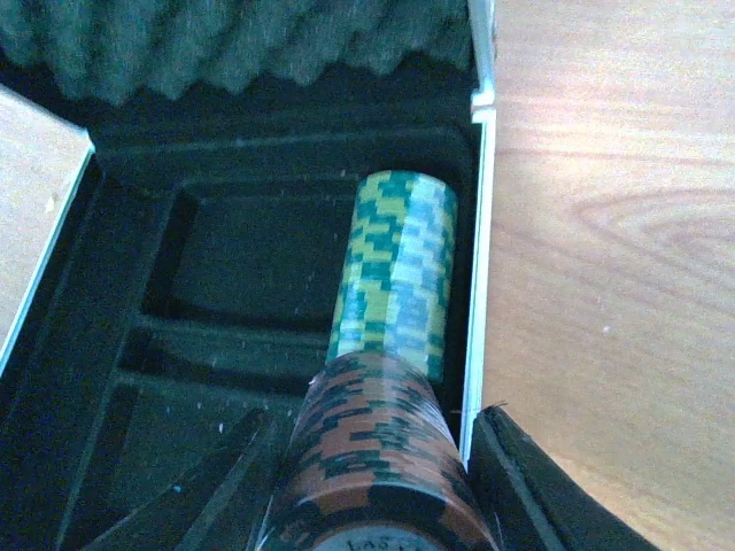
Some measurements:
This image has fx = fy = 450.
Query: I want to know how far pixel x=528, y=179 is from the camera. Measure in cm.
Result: Somewhere near 19.1 cm.
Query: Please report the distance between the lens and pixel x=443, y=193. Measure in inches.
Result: The camera is 6.3 in from pixel x=443, y=193.
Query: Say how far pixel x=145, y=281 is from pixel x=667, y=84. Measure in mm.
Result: Close to 244 mm.
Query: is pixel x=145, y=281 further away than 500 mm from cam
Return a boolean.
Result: false
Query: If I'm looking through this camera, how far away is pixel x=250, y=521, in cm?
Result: It's 7.2 cm away.
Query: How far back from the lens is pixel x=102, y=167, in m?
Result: 0.225 m, roughly.
